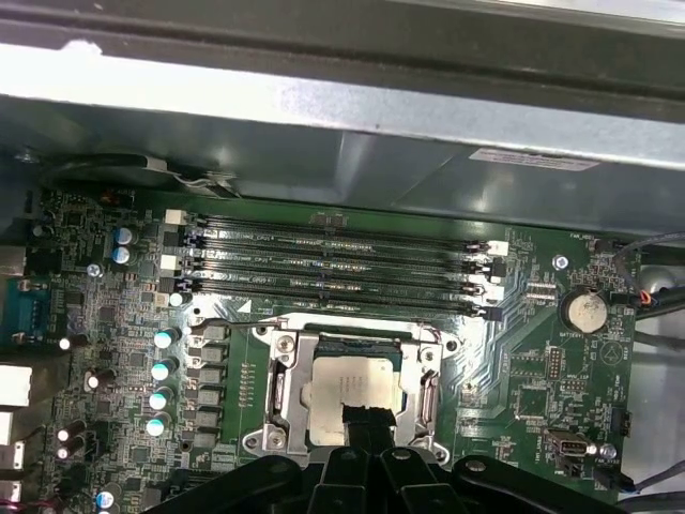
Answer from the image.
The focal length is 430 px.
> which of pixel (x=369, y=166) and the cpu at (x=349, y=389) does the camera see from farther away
The cpu at (x=349, y=389)
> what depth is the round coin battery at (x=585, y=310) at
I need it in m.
~0.211 metres
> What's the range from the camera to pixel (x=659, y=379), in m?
~0.236 metres
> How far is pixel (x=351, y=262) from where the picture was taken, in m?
~0.210 metres
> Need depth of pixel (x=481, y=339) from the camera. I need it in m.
~0.215 metres
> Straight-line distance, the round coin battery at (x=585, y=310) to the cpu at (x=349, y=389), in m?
~0.125 metres
